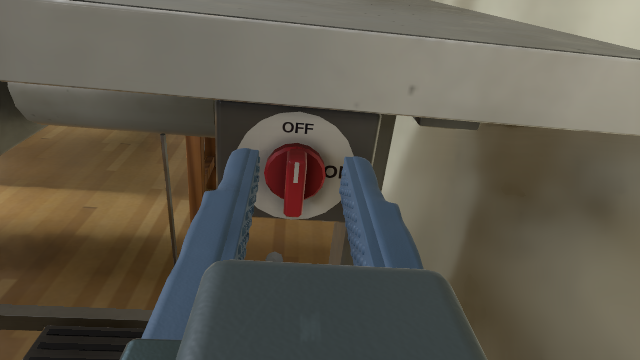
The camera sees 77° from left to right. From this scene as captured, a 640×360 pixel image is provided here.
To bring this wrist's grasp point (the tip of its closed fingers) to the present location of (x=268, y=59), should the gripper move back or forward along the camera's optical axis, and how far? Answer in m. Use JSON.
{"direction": "forward", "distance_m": 0.024}

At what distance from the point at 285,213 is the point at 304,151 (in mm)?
34

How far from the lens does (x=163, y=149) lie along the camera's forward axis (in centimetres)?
59.1

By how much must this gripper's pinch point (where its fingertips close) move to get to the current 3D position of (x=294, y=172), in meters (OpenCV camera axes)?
(-0.005, 0.000, 0.031)

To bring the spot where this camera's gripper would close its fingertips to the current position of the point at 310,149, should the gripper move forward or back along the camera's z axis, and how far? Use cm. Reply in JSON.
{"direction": "forward", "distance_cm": 4.7}

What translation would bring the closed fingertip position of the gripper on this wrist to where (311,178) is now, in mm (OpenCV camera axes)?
(3, 3, 53)

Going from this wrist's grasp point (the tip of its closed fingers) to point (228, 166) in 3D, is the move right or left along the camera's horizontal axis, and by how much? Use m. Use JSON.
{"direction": "left", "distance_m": 0.025}

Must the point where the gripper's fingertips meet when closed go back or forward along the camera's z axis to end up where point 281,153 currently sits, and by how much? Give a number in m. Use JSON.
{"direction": "forward", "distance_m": 0.045}

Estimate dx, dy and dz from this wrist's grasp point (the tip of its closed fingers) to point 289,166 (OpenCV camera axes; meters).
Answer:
(-0.007, -0.003, 0.030)

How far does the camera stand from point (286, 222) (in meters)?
1.38

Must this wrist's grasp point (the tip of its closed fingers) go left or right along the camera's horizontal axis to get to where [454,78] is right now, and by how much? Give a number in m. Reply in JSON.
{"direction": "right", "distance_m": 0.075}

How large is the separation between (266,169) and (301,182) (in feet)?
0.09

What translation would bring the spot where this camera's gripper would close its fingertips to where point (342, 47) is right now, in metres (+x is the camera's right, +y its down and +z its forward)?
(0.019, -0.059, 0.023)

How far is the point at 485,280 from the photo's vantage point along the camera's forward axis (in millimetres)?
563

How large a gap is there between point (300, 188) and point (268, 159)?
2.7cm

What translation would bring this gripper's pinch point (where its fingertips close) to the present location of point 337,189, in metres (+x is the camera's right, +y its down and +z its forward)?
(0.018, 0.009, 0.066)

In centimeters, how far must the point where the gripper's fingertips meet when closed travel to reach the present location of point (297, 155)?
3.6

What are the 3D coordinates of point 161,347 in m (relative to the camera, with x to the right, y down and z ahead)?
(-0.028, 0.030, 0.071)

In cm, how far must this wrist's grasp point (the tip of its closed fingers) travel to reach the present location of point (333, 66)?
6.0

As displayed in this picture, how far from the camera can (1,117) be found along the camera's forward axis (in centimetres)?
54.8
